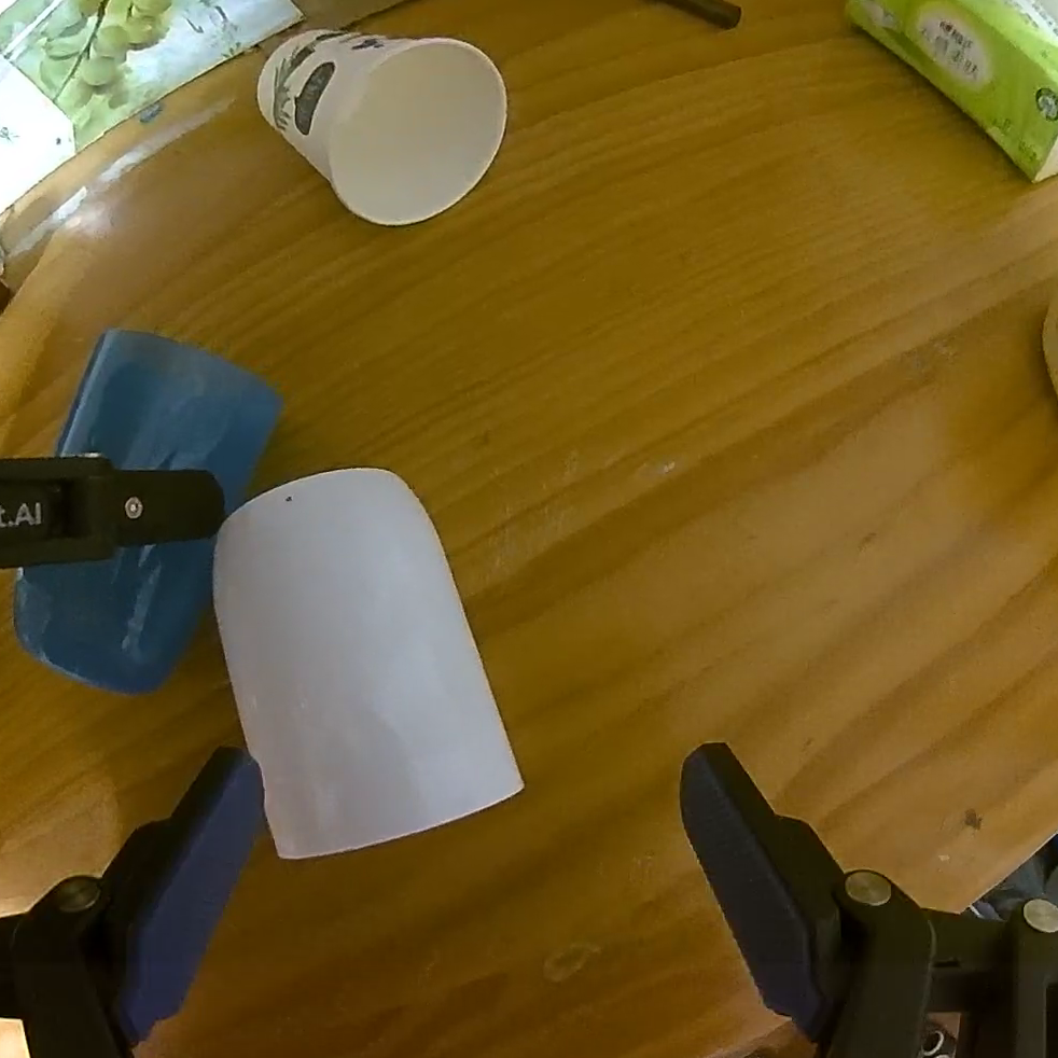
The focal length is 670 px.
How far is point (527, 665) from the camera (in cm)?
19.1
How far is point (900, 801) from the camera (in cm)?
16.4
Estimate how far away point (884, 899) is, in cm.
6.8
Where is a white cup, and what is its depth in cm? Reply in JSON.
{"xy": [365, 704], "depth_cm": 14.3}
